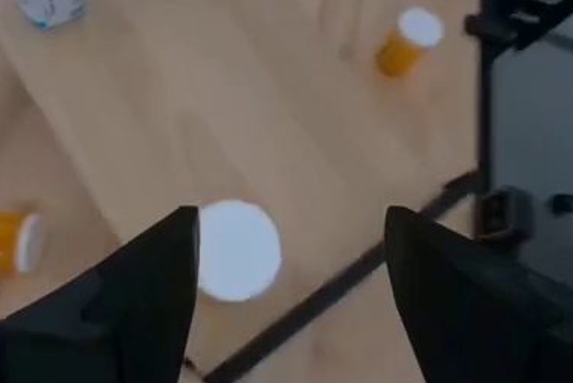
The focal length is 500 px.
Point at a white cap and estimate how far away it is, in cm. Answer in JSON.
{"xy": [238, 231], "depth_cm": 22.7}
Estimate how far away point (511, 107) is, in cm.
159.6
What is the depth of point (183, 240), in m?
0.088
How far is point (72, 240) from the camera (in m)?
0.411
